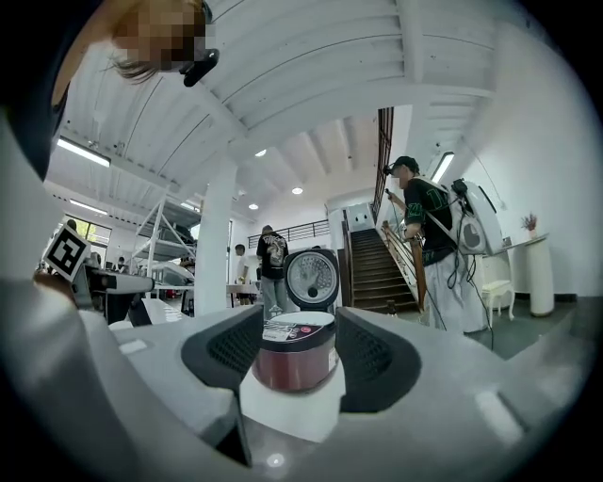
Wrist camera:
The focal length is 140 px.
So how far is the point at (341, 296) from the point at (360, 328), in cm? Roughly 267.5 centimeters.
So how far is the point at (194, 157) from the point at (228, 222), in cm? Roughly 137.6 centimeters.
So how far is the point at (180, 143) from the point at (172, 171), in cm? Roughly 72.9 centimeters.
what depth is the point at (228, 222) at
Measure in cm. Roughly 151.0 centimeters.
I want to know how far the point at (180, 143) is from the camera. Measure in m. Roughly 1.449 meters.
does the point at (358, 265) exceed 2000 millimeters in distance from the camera Yes.
